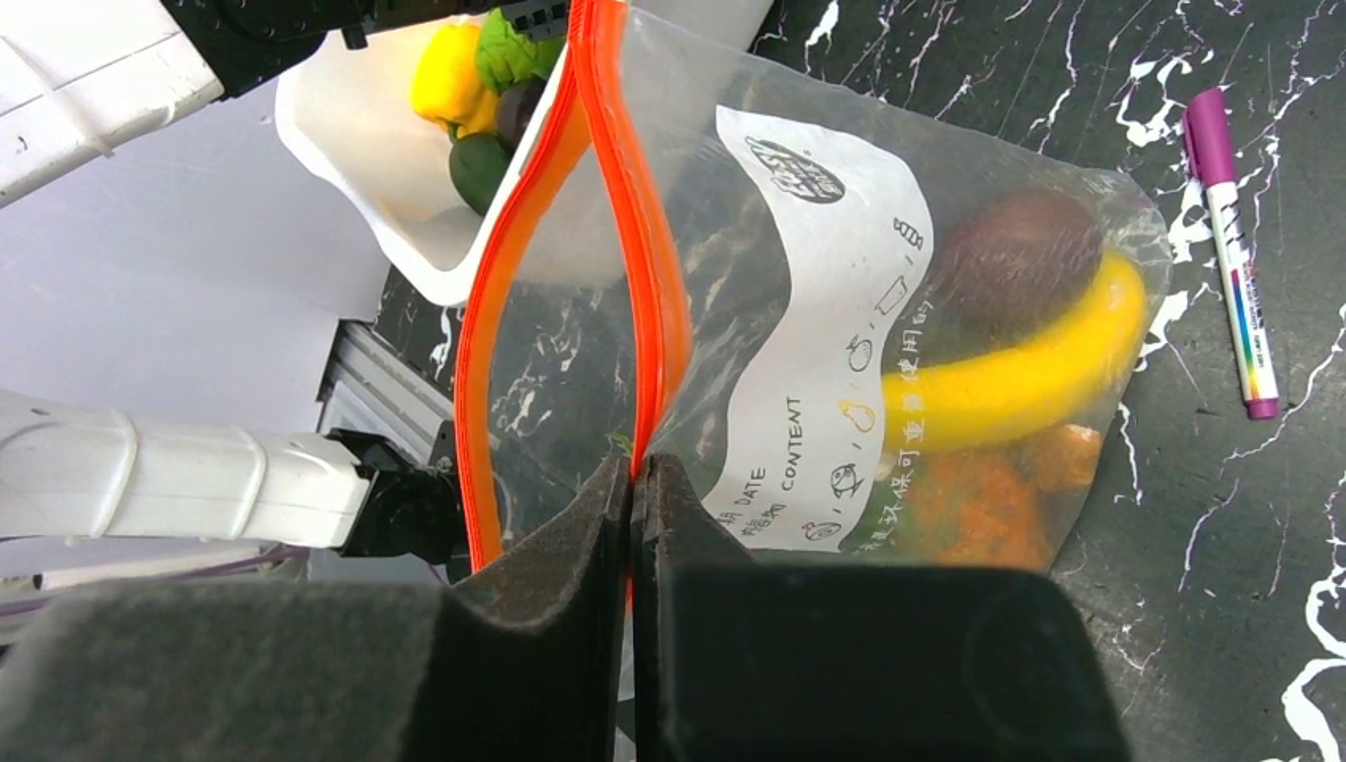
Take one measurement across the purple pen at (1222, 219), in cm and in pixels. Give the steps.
Actual span ≈ 14.0 cm
Edges: (1199, 94), (1260, 419)
Apparent span = √((1260 − 1199)² + (419 − 94)²) = 331 px
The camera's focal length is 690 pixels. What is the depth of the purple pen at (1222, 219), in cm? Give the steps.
Distance from the camera = focal length × actual span ÷ apparent span = 690 × 14.0 ÷ 331 = 29.2 cm
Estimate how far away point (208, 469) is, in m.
0.36
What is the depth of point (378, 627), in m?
0.04
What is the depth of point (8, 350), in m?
0.54
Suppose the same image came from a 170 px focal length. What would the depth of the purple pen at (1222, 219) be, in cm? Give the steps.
Distance from the camera = focal length × actual span ÷ apparent span = 170 × 14.0 ÷ 331 = 7.2 cm
